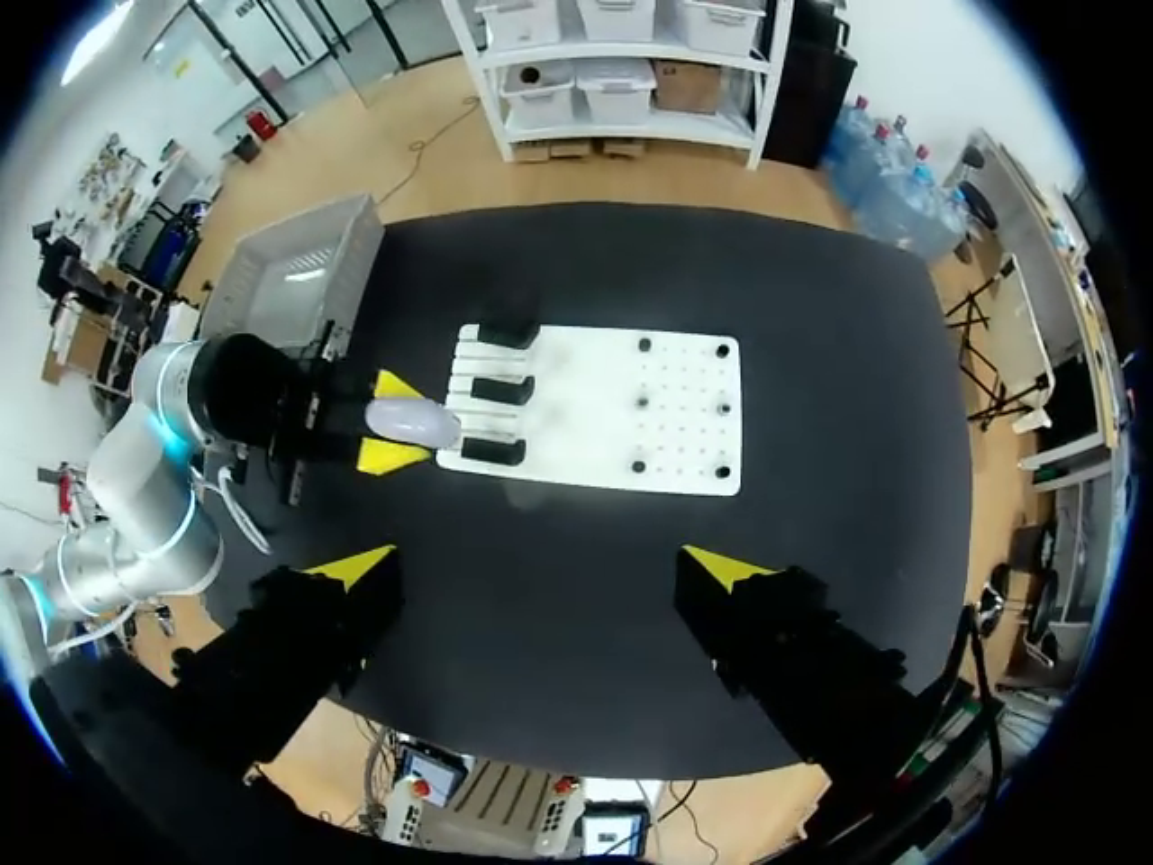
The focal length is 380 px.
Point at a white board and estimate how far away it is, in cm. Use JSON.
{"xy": [618, 415], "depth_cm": 35.5}
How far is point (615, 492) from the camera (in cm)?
34.4
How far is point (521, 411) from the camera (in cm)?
37.1
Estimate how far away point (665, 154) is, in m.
1.353
